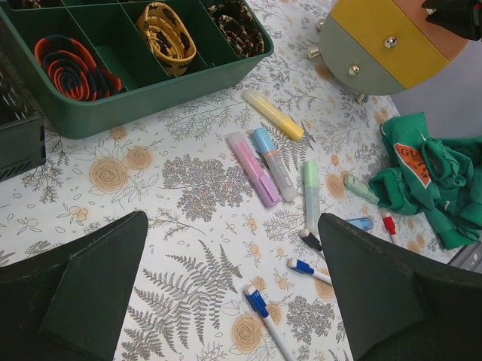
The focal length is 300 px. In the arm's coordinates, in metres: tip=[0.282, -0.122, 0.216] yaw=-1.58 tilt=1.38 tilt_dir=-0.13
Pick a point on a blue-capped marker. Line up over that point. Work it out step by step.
Blue-capped marker: pixel (251, 292)
Spot straight below the gripper: (135, 275)
Gap right in the image: about 0.134 m
Gap up in the image: about -0.009 m
Image right, in the arm's axes = (cos(yaw), sin(yaw)) = (cos(-1.58), sin(-1.58)) = (-0.009, -1.000)
Image up, in the arm's axes = (-sin(yaw), cos(yaw)) = (1.000, -0.009)
Move = gap right * image right + gap up * image up = 0.134 * (-0.009, -1.000) + (-0.009) * (1.000, -0.009) = (-0.010, -0.134) m
New position = tip + move = (0.282, -0.122) + (-0.010, -0.134) = (0.272, -0.256) m
Length of the move = sqrt((-0.010)^2 + (-0.134)^2) = 0.134 m
Already lined up (within 0.02 m)? 0.134 >= 0.02, so no
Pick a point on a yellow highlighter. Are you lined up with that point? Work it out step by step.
Yellow highlighter: pixel (280, 119)
Spot straight below the gripper: (135, 275)
Gap right in the image: about 0.185 m
Gap up in the image: about 0.257 m
Image right, in the arm's axes = (cos(yaw), sin(yaw)) = (cos(-1.58), sin(-1.58)) = (-0.009, -1.000)
Image up, in the arm's axes = (-sin(yaw), cos(yaw)) = (1.000, -0.009)
Move = gap right * image right + gap up * image up = 0.185 * (-0.009, -1.000) + 0.257 * (1.000, -0.009) = (0.255, -0.187) m
New position = tip + move = (0.282, -0.122) + (0.255, -0.187) = (0.537, -0.309) m
Length of the move = sqrt(0.255^2 + (-0.187)^2) = 0.316 m
Lined up (within 0.02 m)? 0.316 >= 0.02, so no
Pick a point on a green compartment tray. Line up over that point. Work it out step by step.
Green compartment tray: pixel (102, 25)
Spot straight below the gripper: (135, 275)
Gap right in the image: about -0.092 m
Gap up in the image: about 0.266 m
Image right, in the arm's axes = (cos(yaw), sin(yaw)) = (cos(-1.58), sin(-1.58)) = (-0.009, -1.000)
Image up, in the arm's axes = (-sin(yaw), cos(yaw)) = (1.000, -0.009)
Move = gap right * image right + gap up * image up = -0.092 * (-0.009, -1.000) + 0.266 * (1.000, -0.009) = (0.267, 0.090) m
New position = tip + move = (0.282, -0.122) + (0.267, 0.090) = (0.549, -0.032) m
Length of the move = sqrt(0.267^2 + 0.090^2) = 0.282 m
Already lined up (within 0.02 m)? 0.282 >= 0.02, so no
